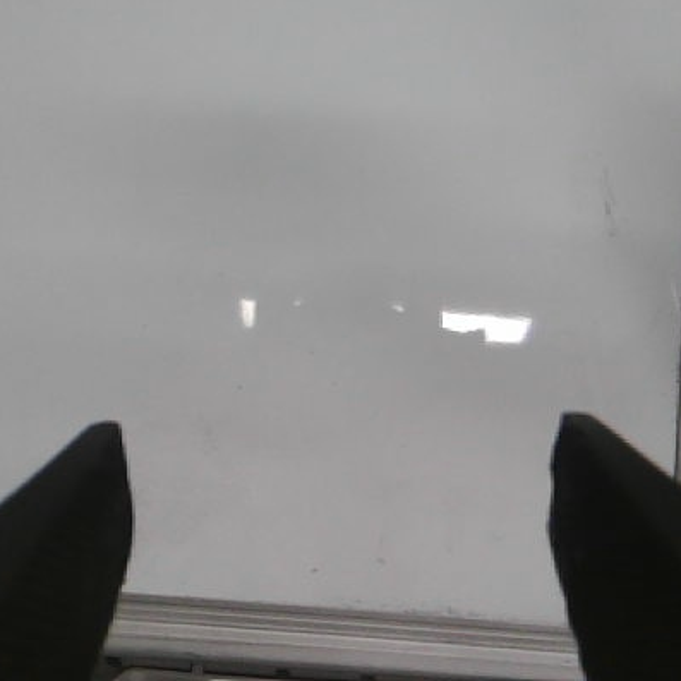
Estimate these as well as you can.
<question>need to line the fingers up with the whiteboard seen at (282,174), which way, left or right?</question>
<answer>left</answer>
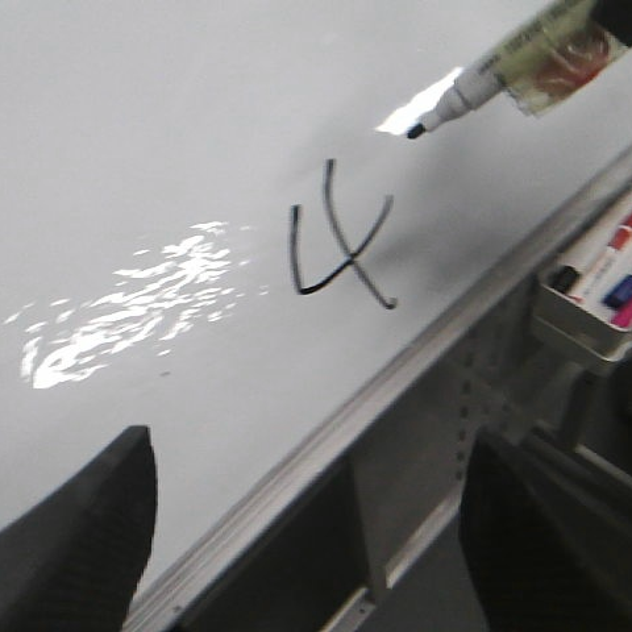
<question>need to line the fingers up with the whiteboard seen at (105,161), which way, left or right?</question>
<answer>left</answer>
